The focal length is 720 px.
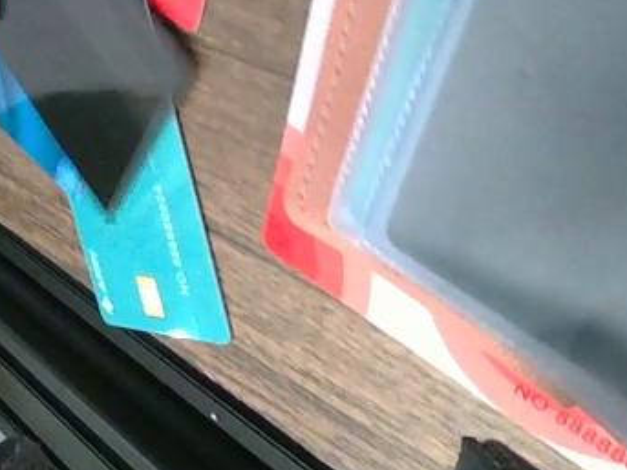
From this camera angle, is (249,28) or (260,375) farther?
(260,375)

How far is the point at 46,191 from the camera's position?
19.8 cm

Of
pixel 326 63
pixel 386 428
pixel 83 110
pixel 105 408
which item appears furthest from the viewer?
pixel 105 408

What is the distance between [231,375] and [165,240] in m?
0.036

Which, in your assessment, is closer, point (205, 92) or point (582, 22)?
point (582, 22)

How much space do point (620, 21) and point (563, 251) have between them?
0.092 ft

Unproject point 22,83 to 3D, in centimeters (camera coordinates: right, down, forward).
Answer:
(-7.9, -4.1, 18.7)

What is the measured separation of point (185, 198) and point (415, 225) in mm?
68

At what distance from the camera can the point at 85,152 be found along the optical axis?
0.583 ft

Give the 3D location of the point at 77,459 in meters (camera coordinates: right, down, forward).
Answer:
(-0.081, 0.077, 0.237)

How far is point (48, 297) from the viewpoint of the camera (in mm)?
241

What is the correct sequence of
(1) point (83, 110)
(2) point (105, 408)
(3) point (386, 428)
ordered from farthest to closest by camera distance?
(2) point (105, 408), (1) point (83, 110), (3) point (386, 428)

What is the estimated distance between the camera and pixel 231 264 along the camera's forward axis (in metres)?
0.156

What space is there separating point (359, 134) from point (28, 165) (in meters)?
0.122

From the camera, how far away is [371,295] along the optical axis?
13.3cm

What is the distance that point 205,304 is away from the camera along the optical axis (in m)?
0.165

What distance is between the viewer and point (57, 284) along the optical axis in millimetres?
238

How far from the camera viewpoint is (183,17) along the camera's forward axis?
141 mm

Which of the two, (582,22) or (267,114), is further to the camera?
(267,114)

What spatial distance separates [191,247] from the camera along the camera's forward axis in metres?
0.162

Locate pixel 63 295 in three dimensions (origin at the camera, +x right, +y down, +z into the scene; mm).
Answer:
(-85, 21, 236)

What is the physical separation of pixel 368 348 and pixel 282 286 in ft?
0.073
